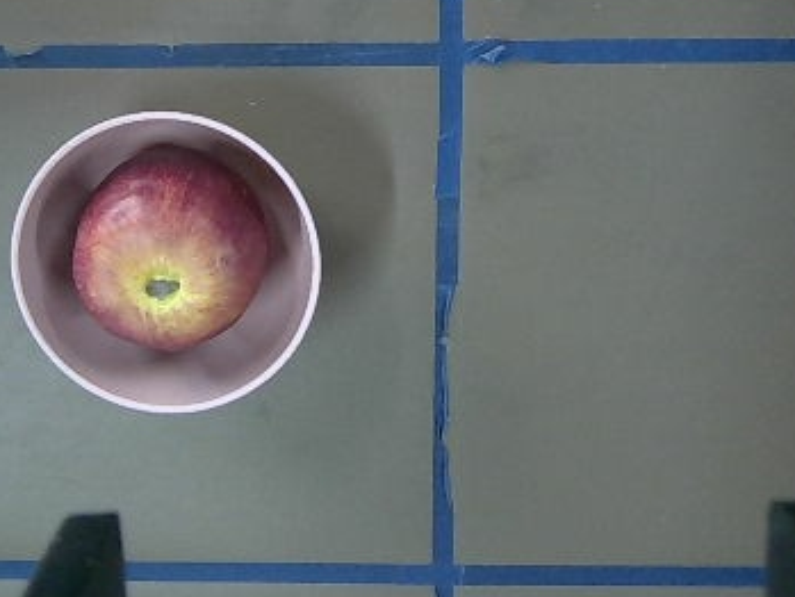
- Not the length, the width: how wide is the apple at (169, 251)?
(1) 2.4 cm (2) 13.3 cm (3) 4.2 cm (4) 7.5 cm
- 4
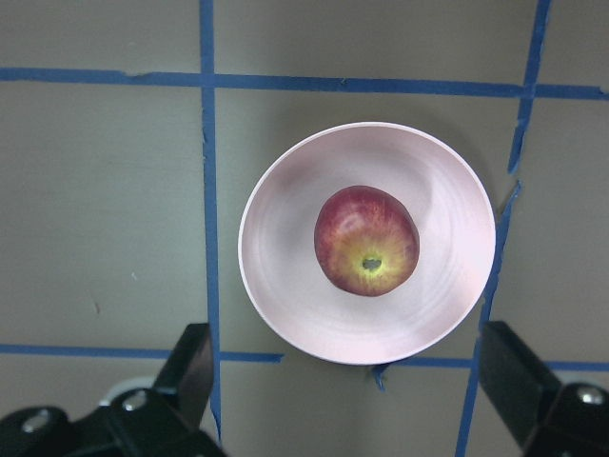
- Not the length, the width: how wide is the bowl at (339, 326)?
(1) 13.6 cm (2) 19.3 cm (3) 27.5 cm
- 2
